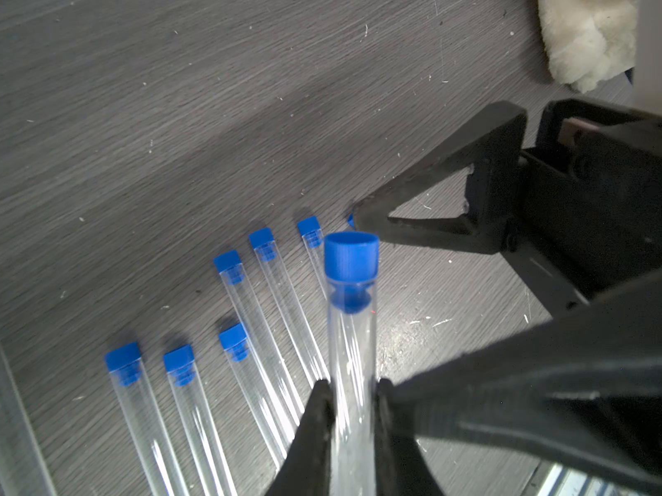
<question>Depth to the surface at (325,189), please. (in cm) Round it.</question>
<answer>22</answer>
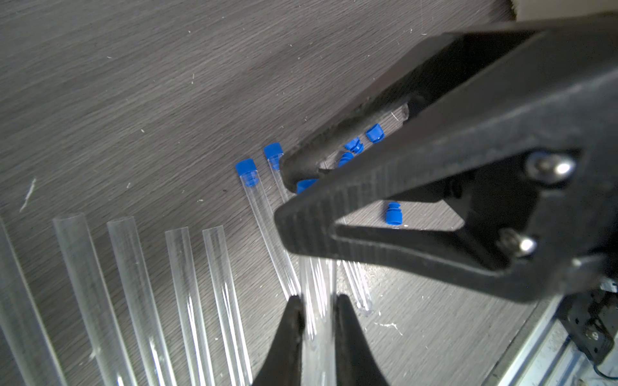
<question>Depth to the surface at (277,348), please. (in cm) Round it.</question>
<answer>7</answer>
